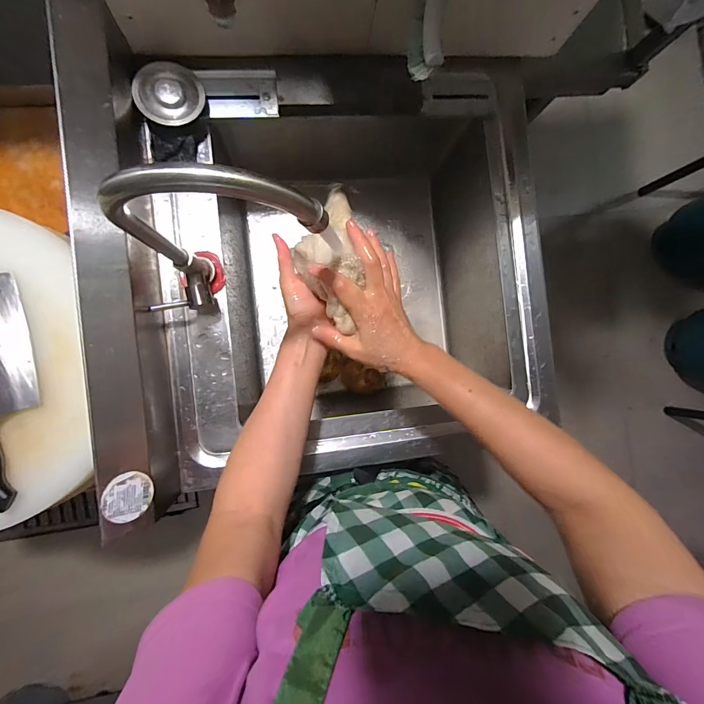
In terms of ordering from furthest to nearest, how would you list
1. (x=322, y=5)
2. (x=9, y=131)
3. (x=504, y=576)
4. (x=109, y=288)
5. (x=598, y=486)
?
(x=9, y=131) → (x=322, y=5) → (x=109, y=288) → (x=598, y=486) → (x=504, y=576)

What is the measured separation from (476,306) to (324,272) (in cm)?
35.1

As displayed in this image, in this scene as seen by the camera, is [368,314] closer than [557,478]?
No

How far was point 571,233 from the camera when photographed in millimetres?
1472

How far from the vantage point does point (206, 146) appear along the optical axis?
1.601 ft

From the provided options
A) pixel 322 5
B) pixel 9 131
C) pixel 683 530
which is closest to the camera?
pixel 322 5

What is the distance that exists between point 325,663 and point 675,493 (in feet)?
6.463

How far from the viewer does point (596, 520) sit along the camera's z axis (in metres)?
0.291

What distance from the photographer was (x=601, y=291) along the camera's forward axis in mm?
1475

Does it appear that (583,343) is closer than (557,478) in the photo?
No

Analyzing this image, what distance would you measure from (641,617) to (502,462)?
0.134 m

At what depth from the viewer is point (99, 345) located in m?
0.357

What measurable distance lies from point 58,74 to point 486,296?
1.905ft

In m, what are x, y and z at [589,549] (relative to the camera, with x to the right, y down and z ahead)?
(0.189, 0.157, 0.289)

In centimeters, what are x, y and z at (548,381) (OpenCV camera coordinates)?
(29.2, 4.3, 53.8)

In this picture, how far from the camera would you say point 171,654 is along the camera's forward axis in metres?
0.220

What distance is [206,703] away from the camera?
183mm

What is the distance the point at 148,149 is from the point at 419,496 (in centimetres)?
53.6

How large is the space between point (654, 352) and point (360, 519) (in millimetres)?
1741

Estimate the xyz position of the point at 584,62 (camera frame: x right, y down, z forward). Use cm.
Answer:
(42.7, -53.1, 66.5)

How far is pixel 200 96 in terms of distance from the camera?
45.5cm

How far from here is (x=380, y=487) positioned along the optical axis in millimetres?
438

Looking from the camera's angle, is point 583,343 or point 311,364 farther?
point 583,343
